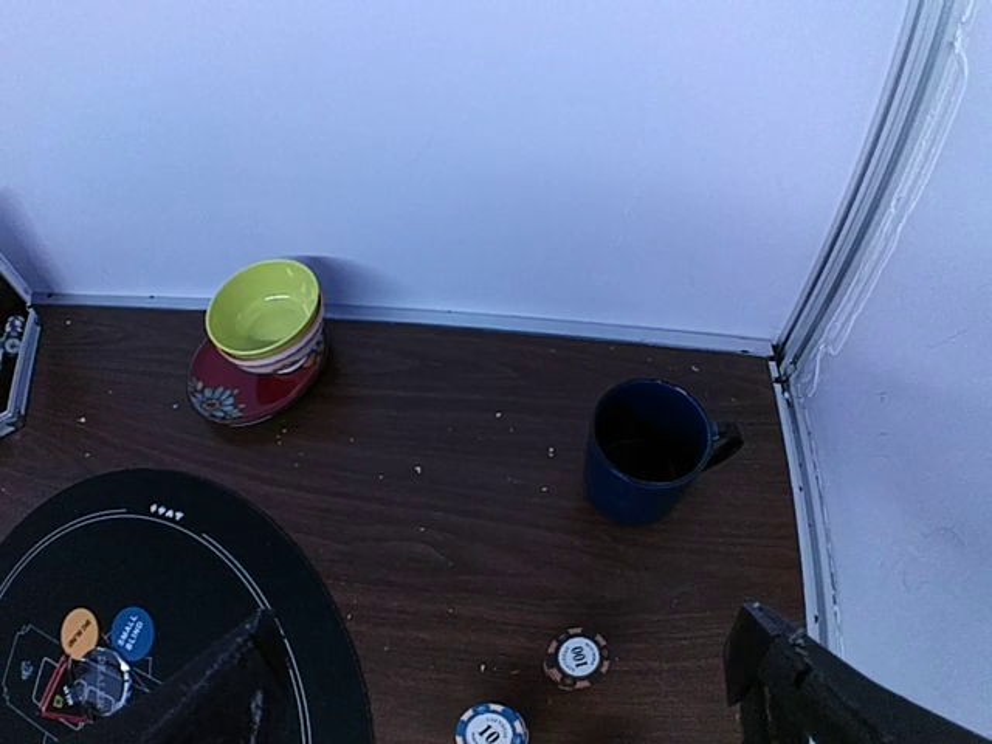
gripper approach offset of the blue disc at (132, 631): 0.147 m
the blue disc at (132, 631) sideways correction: Left 0.314 m
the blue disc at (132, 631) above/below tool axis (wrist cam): Down 0.246 m
